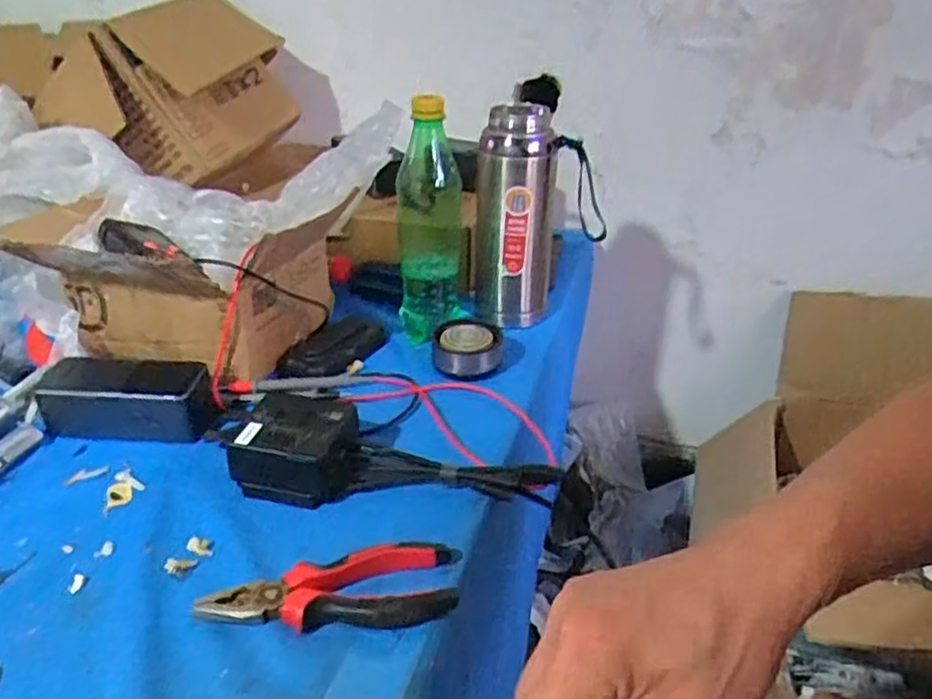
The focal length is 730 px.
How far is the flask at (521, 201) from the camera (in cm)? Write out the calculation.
Edge pixels: (523, 82), (510, 327)
Physical size ~ 25.2 cm
Apparent size = sqrt((523 - 510)**2 + (327 - 82)**2) = 245 px
Depth = focal length * physical size / apparent size = 730 * 25.2 / 245 = 75.1 cm
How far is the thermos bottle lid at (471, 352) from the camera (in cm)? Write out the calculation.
Edge pixels: (432, 350), (502, 350)
Physical size ~ 6.8 cm
Apparent size = 502 - 432 = 70 px
Depth = focal length * physical size / apparent size = 730 * 6.8 / 70 = 70.9 cm
